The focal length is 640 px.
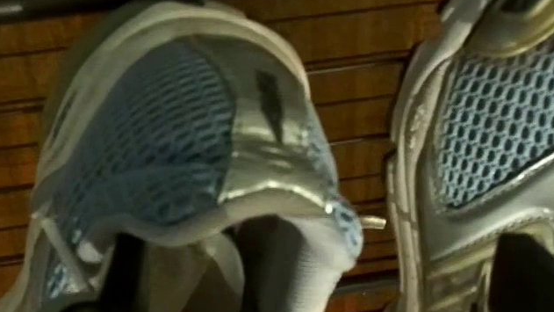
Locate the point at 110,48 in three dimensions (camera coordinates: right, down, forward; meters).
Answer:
(-0.049, -0.032, 0.188)

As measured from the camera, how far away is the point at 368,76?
58.8 centimetres

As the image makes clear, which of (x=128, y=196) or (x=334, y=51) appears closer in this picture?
(x=128, y=196)

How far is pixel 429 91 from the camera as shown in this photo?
0.222m

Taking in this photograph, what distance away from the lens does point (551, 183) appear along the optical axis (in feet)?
0.665

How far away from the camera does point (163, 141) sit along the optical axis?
14.9 centimetres

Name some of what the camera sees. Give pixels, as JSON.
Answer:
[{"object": "silver-and-blue mesh sneaker", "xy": [183, 185]}]

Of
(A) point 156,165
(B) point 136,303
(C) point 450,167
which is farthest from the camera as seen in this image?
(C) point 450,167

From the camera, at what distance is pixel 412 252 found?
250 mm

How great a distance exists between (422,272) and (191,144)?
5.25 inches

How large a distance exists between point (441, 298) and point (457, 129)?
62 millimetres

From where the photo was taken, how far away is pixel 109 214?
0.146 metres

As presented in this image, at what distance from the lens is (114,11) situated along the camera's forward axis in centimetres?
20.0

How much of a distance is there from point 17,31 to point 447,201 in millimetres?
396

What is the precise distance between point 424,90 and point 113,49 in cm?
10.4

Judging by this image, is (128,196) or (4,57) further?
(4,57)

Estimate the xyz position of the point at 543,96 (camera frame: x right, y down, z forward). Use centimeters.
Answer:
(7.7, -1.7, 20.1)

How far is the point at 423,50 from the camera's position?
22.7 centimetres
